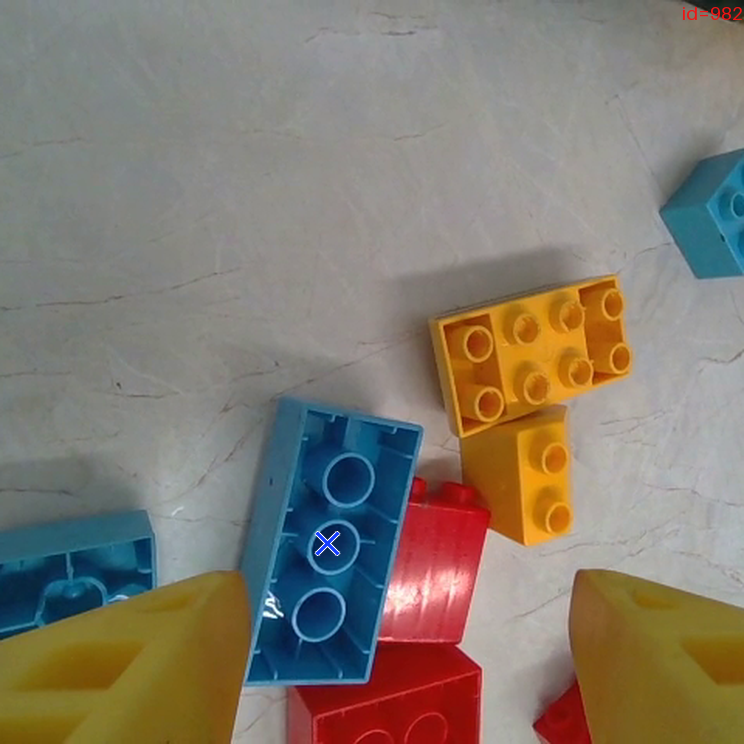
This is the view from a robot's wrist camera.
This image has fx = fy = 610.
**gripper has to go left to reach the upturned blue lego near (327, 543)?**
Yep.

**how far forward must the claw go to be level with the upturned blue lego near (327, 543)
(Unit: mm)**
45 millimeters.

